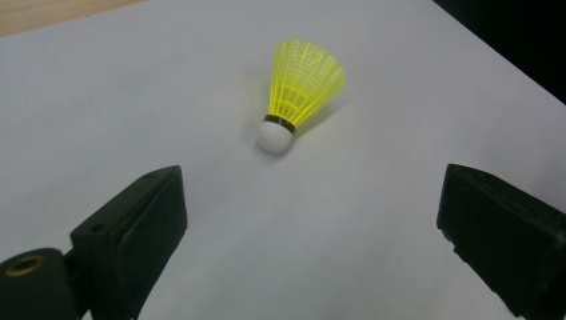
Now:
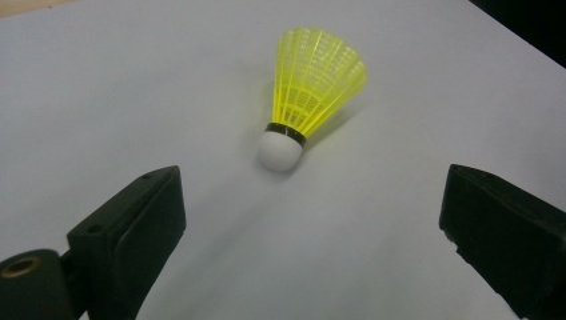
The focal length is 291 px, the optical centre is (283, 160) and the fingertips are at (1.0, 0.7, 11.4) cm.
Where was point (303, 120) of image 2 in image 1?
[293, 113]
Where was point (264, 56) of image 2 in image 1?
[263, 59]
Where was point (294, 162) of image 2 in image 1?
[286, 146]
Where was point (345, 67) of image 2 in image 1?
[327, 72]
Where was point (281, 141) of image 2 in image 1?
[276, 129]
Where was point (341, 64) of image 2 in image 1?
[323, 69]
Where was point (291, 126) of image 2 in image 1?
[284, 117]
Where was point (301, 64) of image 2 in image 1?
[292, 69]
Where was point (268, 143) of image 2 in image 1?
[266, 130]
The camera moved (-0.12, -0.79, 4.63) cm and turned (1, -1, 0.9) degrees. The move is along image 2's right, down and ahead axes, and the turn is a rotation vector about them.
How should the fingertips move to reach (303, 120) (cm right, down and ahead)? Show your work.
In image 1: (293, 113)
Lens distortion: small
Corrected for the turn = (293, 113) rotated by (-1, 1, -0.9) degrees = (297, 118)
Parallax in x = 297 - 303 = -6 px, too small to triangulate
Depth by eye ≈ 17.4 cm
Right of the camera = (x - centre x) * depth / focal length = (303 - 283) * 17.4 / 291 = 1.2 cm
Down from the camera = (y - centre y) * depth / focal length = (120 - 160) * 17.4 / 291 = -2.4 cm
From the fingertips = (right, down, depth) - fingertips = (1.2, -2.4, 17.4) - (1.0, 0.7, 11.4) = (0.2, -3.1, 6.0) cm
Is that point where the fingertips would close? no
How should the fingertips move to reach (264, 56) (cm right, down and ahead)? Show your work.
In image 1: (263, 59)
Lens distortion: small
Corrected for the turn = (263, 59) rotated by (-1, 1, -0.9) degrees = (267, 65)
Parallax in y = 65 - 56 = 9 px, too small to triangulate
Depth by eye ≈ 23.1 cm
Right of the camera = (x - centre x) * depth / focal length = (264 - 283) * 23.1 / 291 = -1.5 cm
Down from the camera = (y - centre y) * depth / focal length = (56 - 160) * 23.1 / 291 = -8.3 cm
From the fingertips = (right, down, depth) - fingertips = (-1.5, -8.3, 23.1) - (1.0, 0.7, 11.4) = (-2.5, -9.0, 11.7) cm
Is that point where the fingertips would close? no
